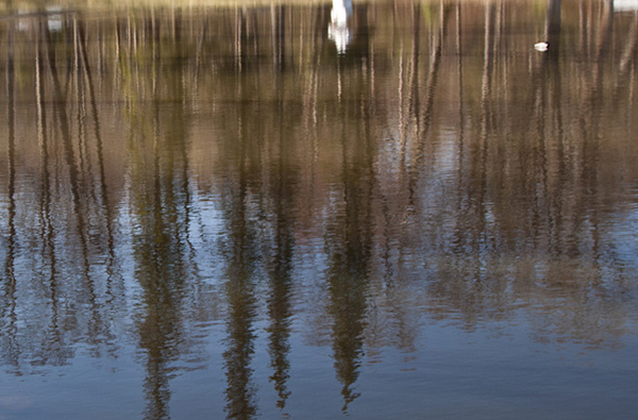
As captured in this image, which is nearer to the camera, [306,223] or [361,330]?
[361,330]

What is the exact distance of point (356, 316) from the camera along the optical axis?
1070 centimetres

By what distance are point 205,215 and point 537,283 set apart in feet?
14.3

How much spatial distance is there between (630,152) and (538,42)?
14.3m

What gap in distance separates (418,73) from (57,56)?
10.7 meters

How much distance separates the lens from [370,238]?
42.8 ft

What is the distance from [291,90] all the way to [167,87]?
2.85 metres

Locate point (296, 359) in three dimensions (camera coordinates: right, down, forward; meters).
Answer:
(-0.20, 1.28, 9.73)

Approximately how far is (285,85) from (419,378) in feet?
52.7

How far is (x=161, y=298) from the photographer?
11137 millimetres

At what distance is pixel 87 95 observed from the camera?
24024mm

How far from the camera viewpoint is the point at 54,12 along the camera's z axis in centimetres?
4612

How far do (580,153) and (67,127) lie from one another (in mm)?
8923

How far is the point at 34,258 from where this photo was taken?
12.4m

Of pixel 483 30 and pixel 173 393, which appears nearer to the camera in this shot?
pixel 173 393

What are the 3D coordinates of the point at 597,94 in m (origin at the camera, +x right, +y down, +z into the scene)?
(5.36, -2.26, 22.95)

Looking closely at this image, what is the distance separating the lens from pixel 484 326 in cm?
1049

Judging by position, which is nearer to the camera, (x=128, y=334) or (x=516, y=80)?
(x=128, y=334)

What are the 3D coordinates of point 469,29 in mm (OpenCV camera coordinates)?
(4490, -5461, 35145)

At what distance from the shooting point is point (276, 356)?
9.79 metres

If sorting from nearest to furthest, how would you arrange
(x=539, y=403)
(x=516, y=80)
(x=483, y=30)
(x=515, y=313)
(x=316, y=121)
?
(x=539, y=403)
(x=515, y=313)
(x=316, y=121)
(x=516, y=80)
(x=483, y=30)

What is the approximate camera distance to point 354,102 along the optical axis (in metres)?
22.2

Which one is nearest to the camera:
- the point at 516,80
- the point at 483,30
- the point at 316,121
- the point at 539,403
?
the point at 539,403
